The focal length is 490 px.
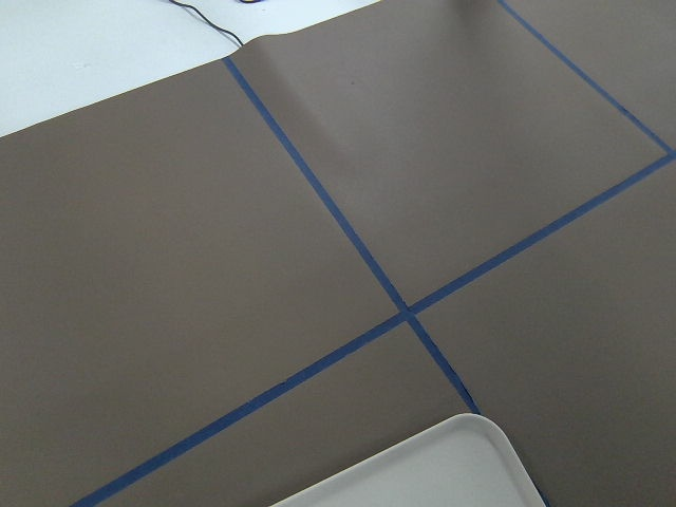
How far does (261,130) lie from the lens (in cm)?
56.6

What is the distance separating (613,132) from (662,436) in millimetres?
356

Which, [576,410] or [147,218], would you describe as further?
[147,218]

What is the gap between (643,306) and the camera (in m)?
0.49

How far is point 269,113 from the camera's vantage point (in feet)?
1.90

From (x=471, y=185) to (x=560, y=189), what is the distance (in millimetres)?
102

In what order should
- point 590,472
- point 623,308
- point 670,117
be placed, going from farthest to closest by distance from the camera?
point 670,117 > point 623,308 > point 590,472

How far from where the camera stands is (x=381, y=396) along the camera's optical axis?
435 mm

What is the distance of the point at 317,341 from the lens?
0.45 meters

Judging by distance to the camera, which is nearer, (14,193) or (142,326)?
(142,326)

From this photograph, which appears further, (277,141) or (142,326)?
(277,141)

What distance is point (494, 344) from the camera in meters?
0.46

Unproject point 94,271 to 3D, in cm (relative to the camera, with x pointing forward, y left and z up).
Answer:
(47.3, 23.5, -1.5)

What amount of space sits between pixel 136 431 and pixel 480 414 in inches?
11.57

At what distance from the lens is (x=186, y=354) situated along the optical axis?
1.449 ft

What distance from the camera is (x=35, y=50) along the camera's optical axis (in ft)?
2.45

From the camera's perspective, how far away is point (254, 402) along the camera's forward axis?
42.6cm

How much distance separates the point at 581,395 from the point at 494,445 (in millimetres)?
97

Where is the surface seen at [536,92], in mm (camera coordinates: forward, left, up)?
(623, -250, 208)

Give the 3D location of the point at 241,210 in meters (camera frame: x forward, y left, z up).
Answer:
(0.514, 0.102, 0.048)

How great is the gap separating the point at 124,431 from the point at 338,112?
0.41 metres

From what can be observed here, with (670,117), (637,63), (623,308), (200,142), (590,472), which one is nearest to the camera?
(590,472)

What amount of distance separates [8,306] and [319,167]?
332 millimetres
